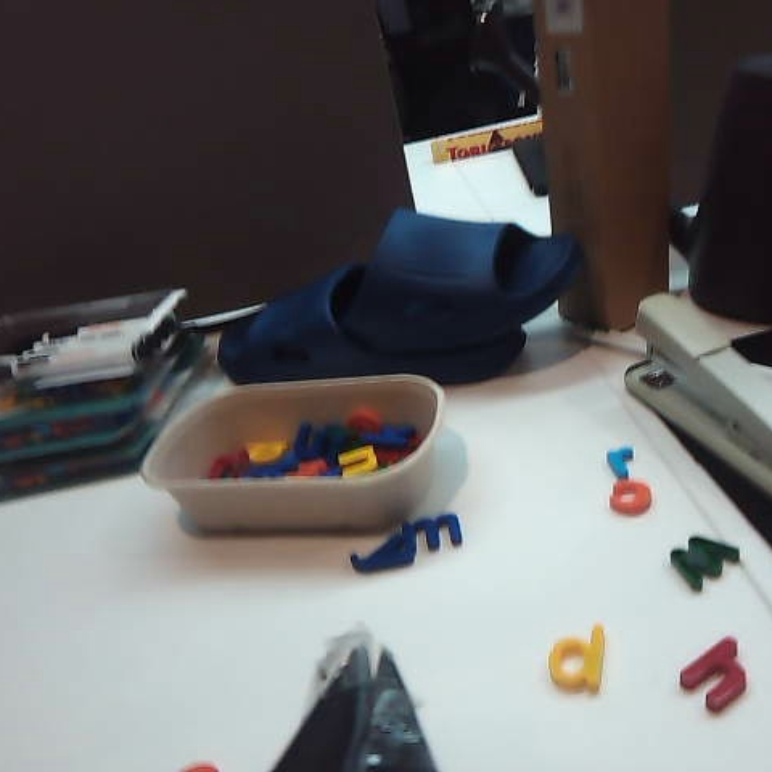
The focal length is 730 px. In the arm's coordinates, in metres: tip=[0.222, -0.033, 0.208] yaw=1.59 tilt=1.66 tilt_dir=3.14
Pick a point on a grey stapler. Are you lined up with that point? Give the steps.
Grey stapler: pixel (727, 404)
Where the gripper would land if it went straight down: below the image
Gap right in the image ≈ 0.139 m
Gap up in the image ≈ 0.303 m
Image right, in the arm's axes = (cos(yaw), sin(yaw)) = (cos(1.59), sin(1.59)) = (-0.019, 1.000)
Image up, in the arm's axes = (-sin(yaw), cos(yaw)) = (-1.000, -0.019)
Move = gap right · image right + gap up · image up = 0.139 · (-0.019, 1.000) + 0.303 · (-1.000, -0.019) = (-0.306, 0.133) m
Target = tip + move = (0.222, -0.033) + (-0.306, 0.133) = (-0.084, 0.100) m
Length of the move = √((-0.306)² + 0.133²) = 0.334 m
Lined up (within 0.02 m)? 0.334 ≥ 0.02, so no
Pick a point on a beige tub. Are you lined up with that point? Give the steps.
Beige tub: pixel (303, 491)
Where the gripper would land if it went straight down: below the image
Gap right in the image ≈ -0.104 m
Gap up in the image ≈ 0.271 m
Image right, in the arm's axes = (cos(yaw), sin(yaw)) = (cos(1.59), sin(1.59)) = (-0.019, 1.000)
Image up, in the arm's axes = (-sin(yaw), cos(yaw)) = (-1.000, -0.019)
Move = gap right · image right + gap up · image up = -0.104 · (-0.019, 1.000) + 0.271 · (-1.000, -0.019) = (-0.269, -0.109) m
Target = tip + move = (0.222, -0.033) + (-0.269, -0.109) = (-0.047, -0.142) m
Length of the move = √((-0.269)² + (-0.109)²) = 0.290 m
Lined up (within 0.02 m)? 0.290 ≥ 0.02, so no
